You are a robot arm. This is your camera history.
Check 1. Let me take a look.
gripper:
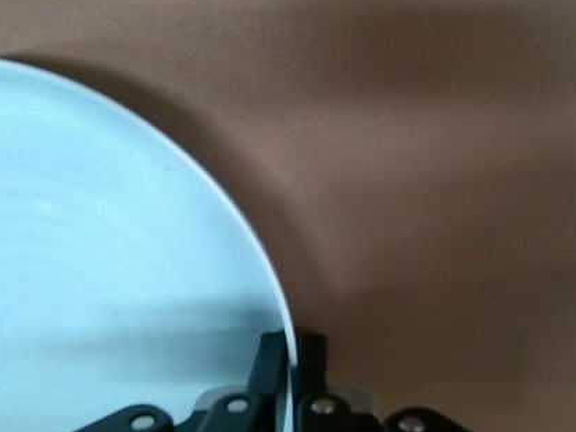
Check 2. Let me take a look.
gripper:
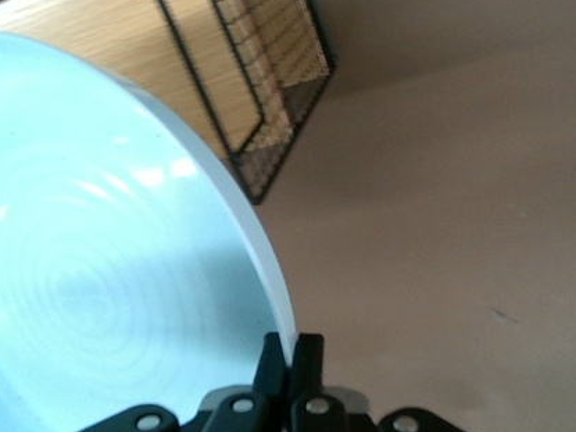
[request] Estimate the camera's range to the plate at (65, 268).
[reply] It's 19.3 centimeters away.
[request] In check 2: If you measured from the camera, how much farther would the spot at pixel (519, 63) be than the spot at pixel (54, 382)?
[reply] It's 22.3 centimeters deeper.
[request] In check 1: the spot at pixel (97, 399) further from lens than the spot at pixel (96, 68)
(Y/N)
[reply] Y.
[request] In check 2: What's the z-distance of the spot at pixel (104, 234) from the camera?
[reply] The depth is 18.0 centimeters.
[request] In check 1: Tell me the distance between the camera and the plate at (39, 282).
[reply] The plate at (39, 282) sits about 17.0 centimeters away.
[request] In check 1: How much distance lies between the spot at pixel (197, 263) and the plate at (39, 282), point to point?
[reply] I'd say 5.1 centimeters.
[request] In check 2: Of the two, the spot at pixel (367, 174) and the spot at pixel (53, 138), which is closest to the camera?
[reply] Should be the spot at pixel (53, 138).
